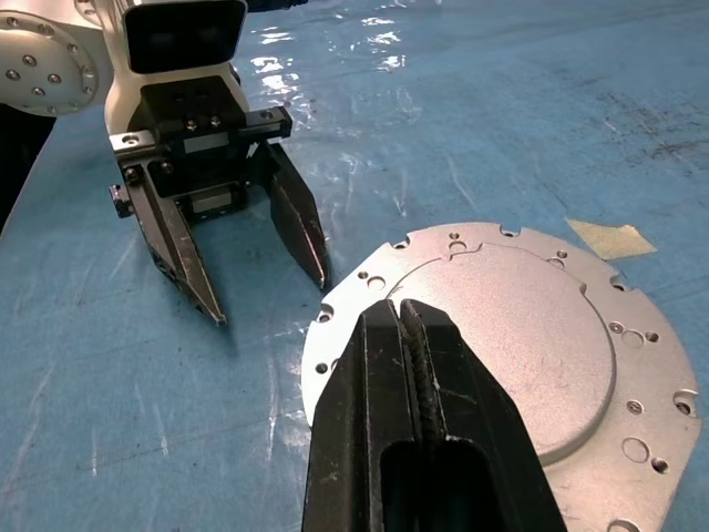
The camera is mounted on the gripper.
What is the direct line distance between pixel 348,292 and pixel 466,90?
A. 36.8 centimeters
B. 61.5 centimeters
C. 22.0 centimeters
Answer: C. 22.0 centimeters
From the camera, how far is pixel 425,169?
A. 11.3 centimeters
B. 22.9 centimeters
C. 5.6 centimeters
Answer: B. 22.9 centimeters
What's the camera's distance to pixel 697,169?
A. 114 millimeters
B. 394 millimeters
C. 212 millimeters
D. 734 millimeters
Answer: C. 212 millimeters
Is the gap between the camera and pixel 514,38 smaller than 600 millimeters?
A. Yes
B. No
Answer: A. Yes
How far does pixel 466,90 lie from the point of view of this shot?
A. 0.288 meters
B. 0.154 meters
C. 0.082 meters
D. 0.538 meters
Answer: A. 0.288 meters
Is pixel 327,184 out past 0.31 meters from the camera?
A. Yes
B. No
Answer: B. No
